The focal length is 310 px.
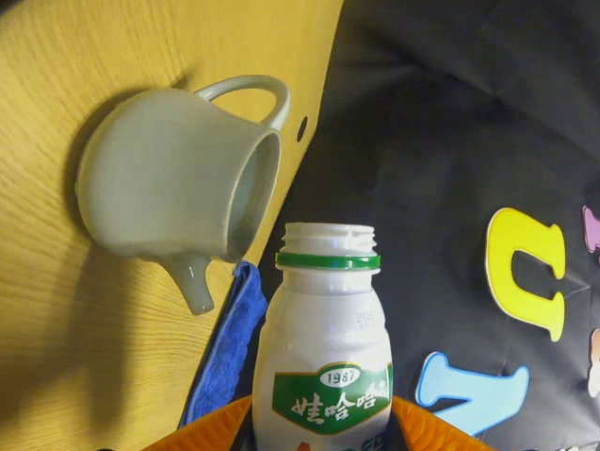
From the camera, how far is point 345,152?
0.61m

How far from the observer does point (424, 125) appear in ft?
1.95

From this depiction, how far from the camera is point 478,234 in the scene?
0.53 m

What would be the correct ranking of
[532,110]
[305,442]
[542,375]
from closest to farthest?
1. [305,442]
2. [542,375]
3. [532,110]

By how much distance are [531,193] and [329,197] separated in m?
0.52

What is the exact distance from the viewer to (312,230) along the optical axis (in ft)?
0.34

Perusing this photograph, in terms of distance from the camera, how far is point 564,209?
23.19 inches

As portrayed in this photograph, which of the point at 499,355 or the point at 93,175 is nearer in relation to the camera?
the point at 93,175

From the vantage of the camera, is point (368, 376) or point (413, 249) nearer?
point (368, 376)

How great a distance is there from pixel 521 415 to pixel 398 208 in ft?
1.83

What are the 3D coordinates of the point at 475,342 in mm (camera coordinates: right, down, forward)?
(312, 225, 429)

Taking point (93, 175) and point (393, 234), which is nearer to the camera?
point (93, 175)

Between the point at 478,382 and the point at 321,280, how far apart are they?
1.687 ft

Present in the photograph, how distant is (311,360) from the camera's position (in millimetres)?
88

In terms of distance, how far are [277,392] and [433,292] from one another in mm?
460

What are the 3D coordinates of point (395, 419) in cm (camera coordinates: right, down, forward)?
(3.9, 9.0, 9.6)

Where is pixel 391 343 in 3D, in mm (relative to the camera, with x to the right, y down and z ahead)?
(148, 214, 435)

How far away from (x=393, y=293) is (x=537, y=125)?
0.62 m

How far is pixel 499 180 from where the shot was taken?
594mm

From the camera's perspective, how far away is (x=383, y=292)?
18.80 inches

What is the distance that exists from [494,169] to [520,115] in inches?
7.42

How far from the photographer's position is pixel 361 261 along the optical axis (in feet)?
0.32

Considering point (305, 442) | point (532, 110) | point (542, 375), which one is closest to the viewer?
point (305, 442)
